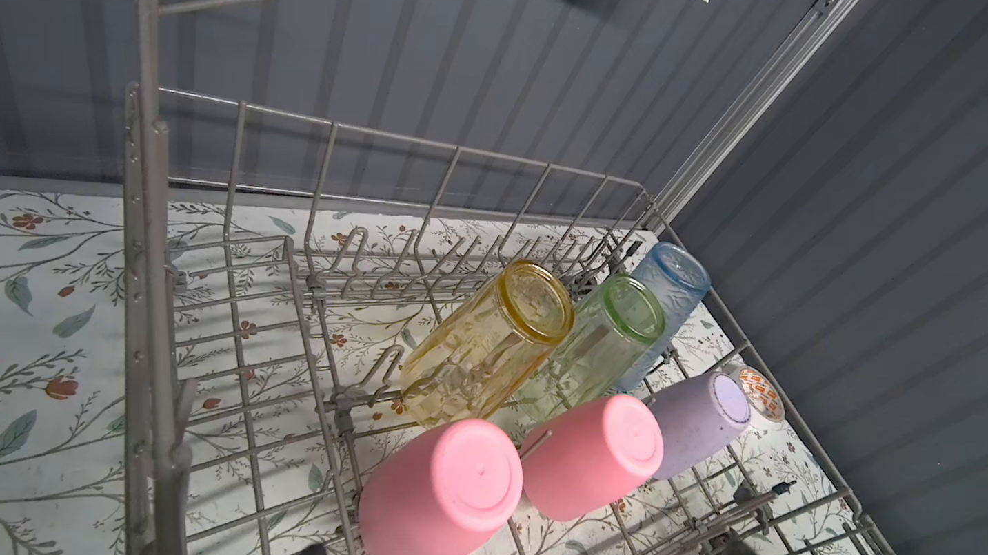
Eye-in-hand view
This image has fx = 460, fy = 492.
Which fits the blank to make this false, farther from or closer to: 'the pink cup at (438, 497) is ___ the camera than the lilac tumbler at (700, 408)'?
Answer:
farther from
If a wiper moved rightward across the whole photo, which would it pass later, the lilac tumbler or the pink cup?
Answer:
the lilac tumbler
If the robot pushed the pink cup sideways toward the lilac tumbler, would it push to the right or left, as seen by the camera?
Answer:
right
Would `dist(the pink cup) < dist(the lilac tumbler)` evaluate to true, with dist measured from the camera?
Answer:
yes
